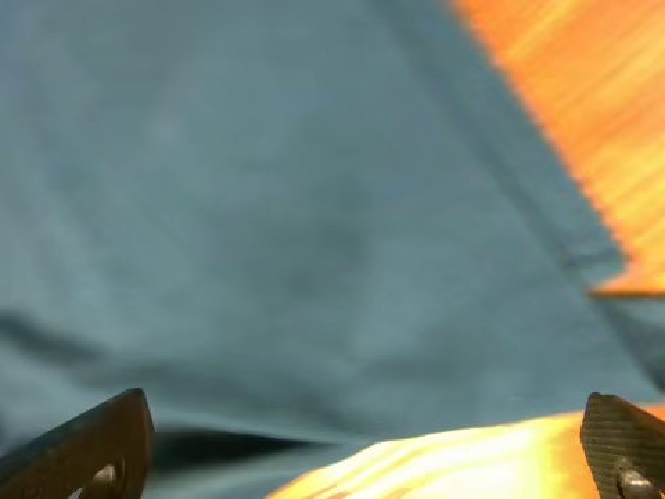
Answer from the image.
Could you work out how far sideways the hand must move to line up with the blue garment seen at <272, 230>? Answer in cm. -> 5.1 left
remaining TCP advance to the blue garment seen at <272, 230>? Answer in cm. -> 12.9
